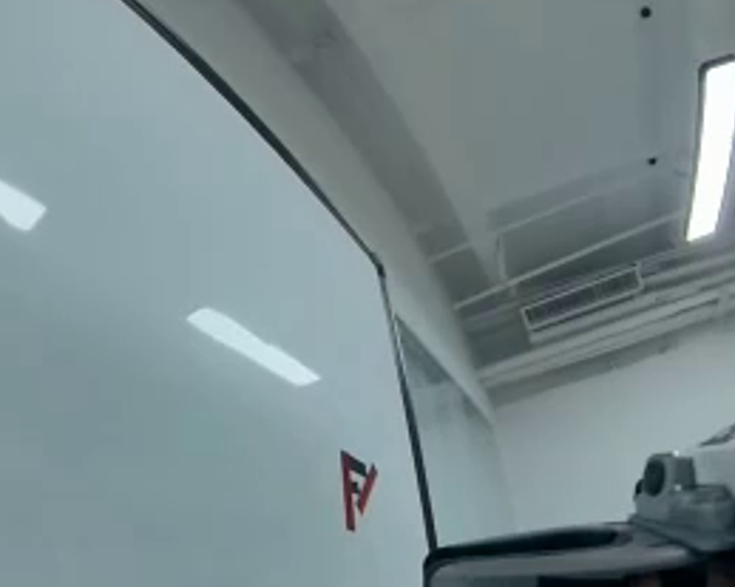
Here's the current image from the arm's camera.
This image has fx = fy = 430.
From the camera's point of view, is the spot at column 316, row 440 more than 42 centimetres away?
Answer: Nope
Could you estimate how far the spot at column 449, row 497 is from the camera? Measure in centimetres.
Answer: The camera is 183.7 centimetres from the spot at column 449, row 497.
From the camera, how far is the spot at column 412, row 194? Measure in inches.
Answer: That's 113.3 inches.
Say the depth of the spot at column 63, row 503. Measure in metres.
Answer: Roughly 0.105 metres.
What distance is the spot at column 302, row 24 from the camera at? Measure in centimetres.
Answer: 200.7 centimetres, roughly.
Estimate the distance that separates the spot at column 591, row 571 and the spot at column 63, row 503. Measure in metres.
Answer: Close to 0.185 metres.
